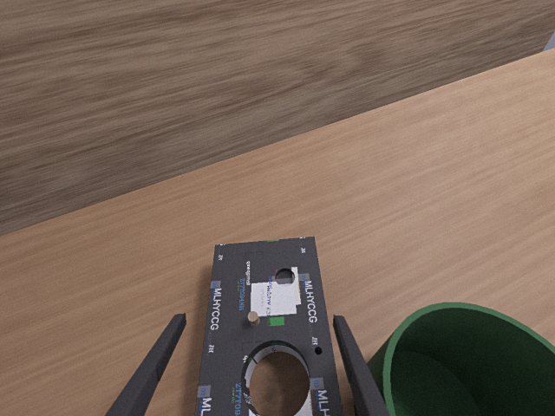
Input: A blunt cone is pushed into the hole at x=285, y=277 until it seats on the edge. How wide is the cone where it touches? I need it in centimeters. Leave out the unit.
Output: 1.7
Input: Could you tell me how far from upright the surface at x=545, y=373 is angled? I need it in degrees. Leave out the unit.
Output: 0
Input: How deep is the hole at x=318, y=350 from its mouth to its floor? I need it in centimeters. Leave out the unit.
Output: 0.8
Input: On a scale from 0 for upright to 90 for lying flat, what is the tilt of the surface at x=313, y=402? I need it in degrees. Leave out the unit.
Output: 90
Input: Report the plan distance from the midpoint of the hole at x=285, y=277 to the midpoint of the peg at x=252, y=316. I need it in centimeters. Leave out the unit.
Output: 4.1
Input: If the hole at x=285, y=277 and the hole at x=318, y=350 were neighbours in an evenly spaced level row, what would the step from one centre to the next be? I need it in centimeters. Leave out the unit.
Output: 5.9
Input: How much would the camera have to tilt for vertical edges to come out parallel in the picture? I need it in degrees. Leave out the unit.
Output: 50
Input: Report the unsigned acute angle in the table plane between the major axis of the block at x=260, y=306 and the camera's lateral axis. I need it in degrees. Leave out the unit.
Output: 87
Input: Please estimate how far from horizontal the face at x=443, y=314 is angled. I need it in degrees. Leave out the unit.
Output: 90
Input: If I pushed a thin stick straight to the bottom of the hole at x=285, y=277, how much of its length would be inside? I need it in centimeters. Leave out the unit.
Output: 0.6
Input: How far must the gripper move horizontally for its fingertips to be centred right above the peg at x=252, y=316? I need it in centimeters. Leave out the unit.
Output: 1.5
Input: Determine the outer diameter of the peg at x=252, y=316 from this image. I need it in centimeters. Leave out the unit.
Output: 0.7
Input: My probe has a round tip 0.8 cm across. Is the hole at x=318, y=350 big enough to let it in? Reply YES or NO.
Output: NO
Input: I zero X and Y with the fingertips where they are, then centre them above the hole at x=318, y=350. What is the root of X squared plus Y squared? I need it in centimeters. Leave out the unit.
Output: 3.7
